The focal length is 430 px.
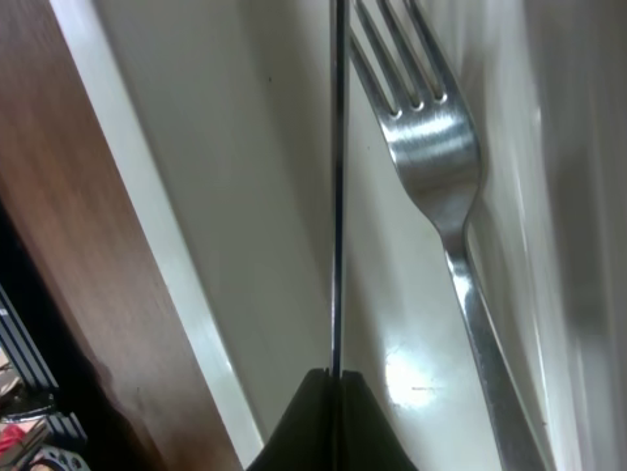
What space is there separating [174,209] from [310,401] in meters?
0.068

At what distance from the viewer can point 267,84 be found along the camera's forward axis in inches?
5.40

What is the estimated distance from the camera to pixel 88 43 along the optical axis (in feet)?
0.355

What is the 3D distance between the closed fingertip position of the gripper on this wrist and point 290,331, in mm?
53

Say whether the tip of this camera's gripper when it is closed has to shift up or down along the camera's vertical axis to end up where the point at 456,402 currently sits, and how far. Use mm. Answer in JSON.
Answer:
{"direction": "down", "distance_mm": 28}

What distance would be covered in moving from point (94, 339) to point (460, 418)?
23.8cm

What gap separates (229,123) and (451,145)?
0.219ft

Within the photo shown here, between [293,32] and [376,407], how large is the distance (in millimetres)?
110

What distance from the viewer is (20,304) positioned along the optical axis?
0.285 m

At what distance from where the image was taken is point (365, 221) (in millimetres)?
146

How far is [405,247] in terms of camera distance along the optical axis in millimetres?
143

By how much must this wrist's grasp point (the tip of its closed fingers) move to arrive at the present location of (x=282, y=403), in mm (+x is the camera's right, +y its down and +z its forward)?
(-14, 22, 49)

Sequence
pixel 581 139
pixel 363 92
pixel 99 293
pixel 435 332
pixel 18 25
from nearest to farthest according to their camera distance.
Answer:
1. pixel 581 139
2. pixel 363 92
3. pixel 435 332
4. pixel 18 25
5. pixel 99 293

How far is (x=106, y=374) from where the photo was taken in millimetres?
297

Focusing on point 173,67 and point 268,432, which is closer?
point 173,67

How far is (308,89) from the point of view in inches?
5.37

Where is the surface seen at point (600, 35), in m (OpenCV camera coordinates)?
(0.067, -0.047, 0.095)

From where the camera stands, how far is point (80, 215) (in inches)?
9.38

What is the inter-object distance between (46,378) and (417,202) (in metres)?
0.302

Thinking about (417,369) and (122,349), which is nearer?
(417,369)

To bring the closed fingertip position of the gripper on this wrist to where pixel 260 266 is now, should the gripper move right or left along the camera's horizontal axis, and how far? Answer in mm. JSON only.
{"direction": "left", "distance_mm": 21}

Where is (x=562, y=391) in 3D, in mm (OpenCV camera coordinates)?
(82, 51, 135)

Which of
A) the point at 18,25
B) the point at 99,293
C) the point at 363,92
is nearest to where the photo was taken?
the point at 363,92

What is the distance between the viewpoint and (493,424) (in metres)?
0.150

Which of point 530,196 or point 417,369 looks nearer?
point 530,196

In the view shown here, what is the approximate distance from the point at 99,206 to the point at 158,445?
179mm

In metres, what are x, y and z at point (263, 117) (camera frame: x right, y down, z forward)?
(-0.016, -0.039, 0.139)
